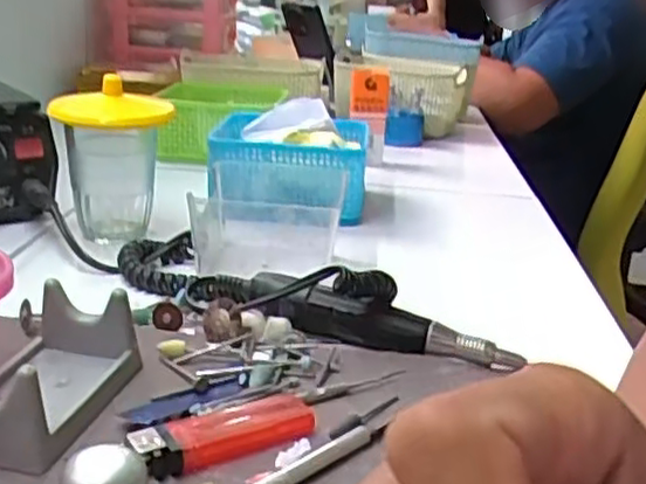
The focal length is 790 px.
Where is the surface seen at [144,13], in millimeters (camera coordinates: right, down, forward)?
(-253, -324, 1118)

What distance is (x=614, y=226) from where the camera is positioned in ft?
4.321

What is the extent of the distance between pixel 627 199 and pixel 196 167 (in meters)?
0.807

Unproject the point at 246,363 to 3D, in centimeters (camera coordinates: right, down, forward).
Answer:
(-3.9, 6.1, 39.8)

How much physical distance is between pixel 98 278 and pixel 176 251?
0.175 feet

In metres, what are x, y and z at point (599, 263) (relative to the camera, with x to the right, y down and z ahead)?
(0.476, 0.037, 1.359)

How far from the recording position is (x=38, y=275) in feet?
1.688

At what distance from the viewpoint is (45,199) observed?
57.1cm

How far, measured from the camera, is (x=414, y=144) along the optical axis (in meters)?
0.941

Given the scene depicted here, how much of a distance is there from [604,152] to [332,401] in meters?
1.096

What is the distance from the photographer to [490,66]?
1.179 meters

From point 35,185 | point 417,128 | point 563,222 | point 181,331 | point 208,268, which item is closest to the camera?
point 181,331

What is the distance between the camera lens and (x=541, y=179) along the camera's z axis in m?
1.267

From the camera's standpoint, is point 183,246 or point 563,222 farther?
point 563,222

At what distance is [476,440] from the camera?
0.124m

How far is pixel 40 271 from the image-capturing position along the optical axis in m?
0.516

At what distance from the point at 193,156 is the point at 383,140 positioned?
20.8cm

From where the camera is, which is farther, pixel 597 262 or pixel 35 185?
pixel 597 262

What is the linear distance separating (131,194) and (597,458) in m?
0.463

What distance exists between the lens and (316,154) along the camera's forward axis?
0.619m

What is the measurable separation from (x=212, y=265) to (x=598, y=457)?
0.408m

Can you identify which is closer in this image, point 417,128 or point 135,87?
point 417,128

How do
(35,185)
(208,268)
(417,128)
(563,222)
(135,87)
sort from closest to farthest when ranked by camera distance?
(208,268)
(35,185)
(417,128)
(135,87)
(563,222)
